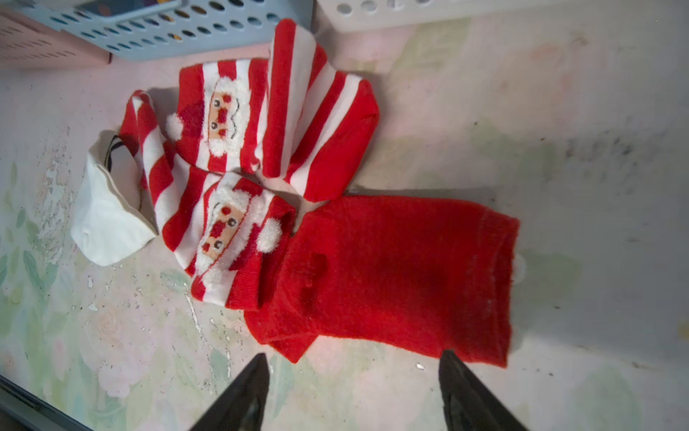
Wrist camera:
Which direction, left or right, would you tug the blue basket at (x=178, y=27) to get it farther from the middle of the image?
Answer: left
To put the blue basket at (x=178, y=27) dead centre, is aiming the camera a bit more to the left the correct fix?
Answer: yes
